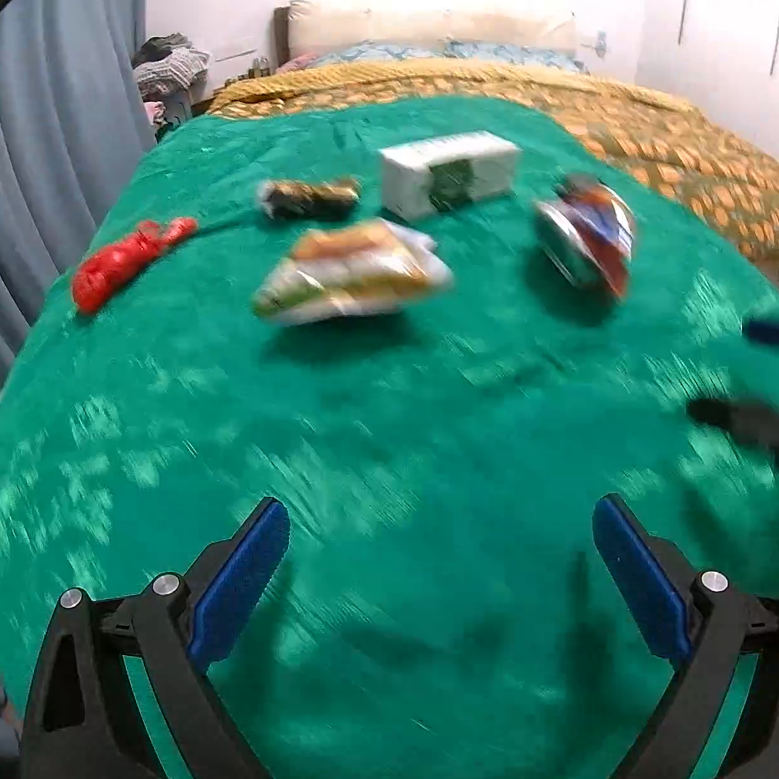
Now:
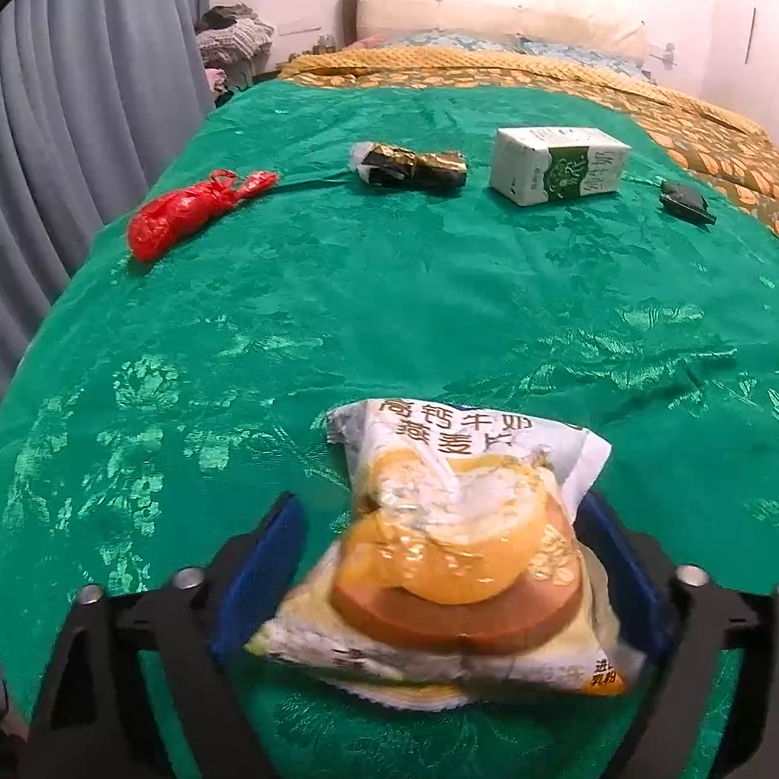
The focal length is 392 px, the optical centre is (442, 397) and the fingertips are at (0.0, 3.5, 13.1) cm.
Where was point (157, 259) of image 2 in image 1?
[97, 309]
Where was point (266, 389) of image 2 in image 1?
[185, 415]
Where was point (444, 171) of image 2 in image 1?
[336, 200]
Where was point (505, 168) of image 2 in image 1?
[391, 189]
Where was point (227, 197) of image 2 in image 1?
[152, 247]
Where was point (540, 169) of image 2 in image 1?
[421, 185]
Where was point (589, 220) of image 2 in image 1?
[475, 225]
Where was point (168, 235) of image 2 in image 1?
[105, 287]
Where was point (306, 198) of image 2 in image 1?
[222, 239]
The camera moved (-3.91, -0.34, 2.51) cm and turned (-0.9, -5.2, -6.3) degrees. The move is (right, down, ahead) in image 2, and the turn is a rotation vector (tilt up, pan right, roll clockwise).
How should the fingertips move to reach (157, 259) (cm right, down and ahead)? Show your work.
Same point in image 1: (97, 309)
Lens distortion: too large to triangulate
Estimated depth ≈ 20.7 cm
Right of the camera ≈ -19.9 cm
Down from the camera ≈ -9.7 cm
Offset = (right, down, depth) - fingertips = (-19.9, -9.7, 20.7) - (0.0, 3.5, 13.1) = (-19.9, -13.2, 7.6) cm
Would closing now pinch that exact spot? no
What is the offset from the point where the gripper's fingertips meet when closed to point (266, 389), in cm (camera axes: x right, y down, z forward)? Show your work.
Same point in image 1: (185, 415)
Lens distortion: too large to triangulate
Estimated depth ≈ 14.3 cm
Right of the camera ≈ -6.9 cm
Down from the camera ≈ -0.3 cm
Offset = (right, down, depth) - fingertips = (-6.9, -0.3, 14.3) - (0.0, 3.5, 13.1) = (-6.9, -3.8, 1.2) cm
Would closing now pinch that exact spot? no
